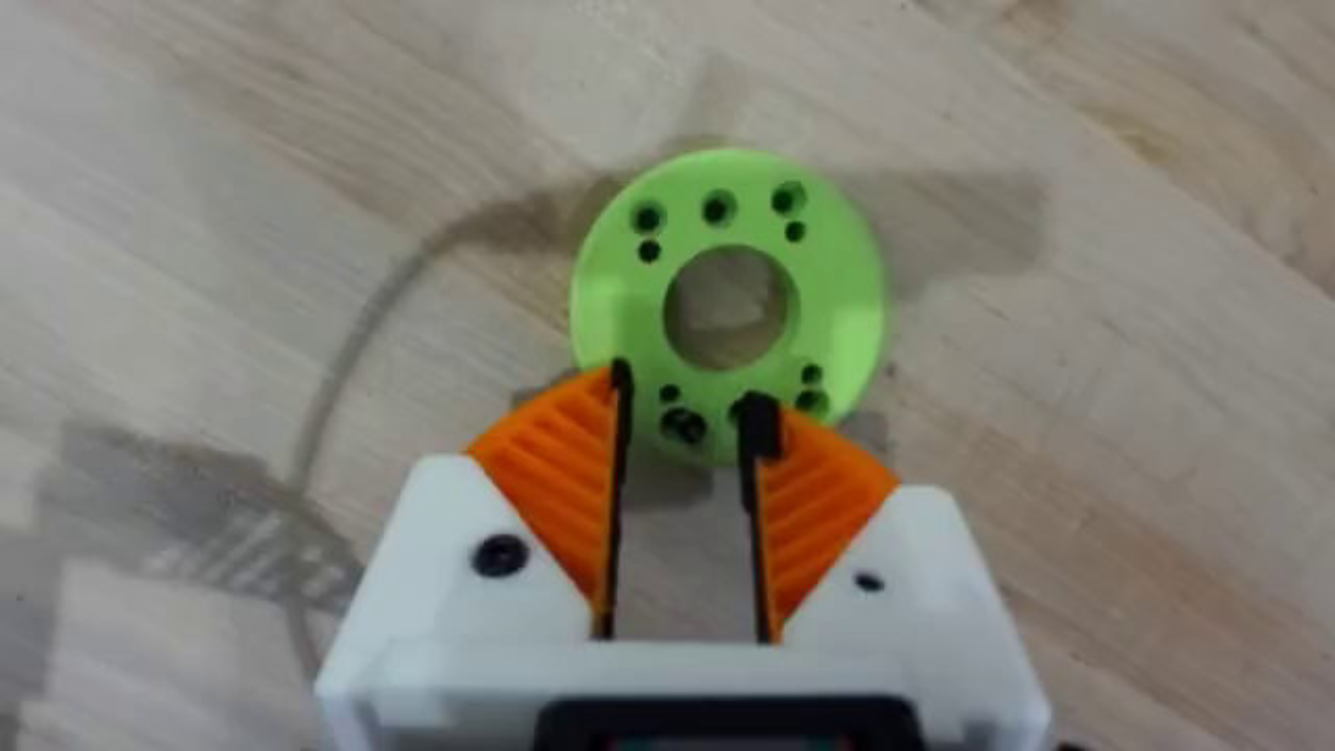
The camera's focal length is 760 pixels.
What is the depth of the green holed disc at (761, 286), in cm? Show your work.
Real span ~ 8.4 cm
Edges: (575, 359), (875, 243)
Span in pixels = sqrt((875 - 575)**2 + (359 - 243)**2) = 322 px
Distance from the camera = focal length * real span / span in pixels = 760 * 8.4 / 322 = 19.8 cm
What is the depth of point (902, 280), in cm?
22.9
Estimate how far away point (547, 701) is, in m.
0.106
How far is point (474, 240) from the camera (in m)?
0.219
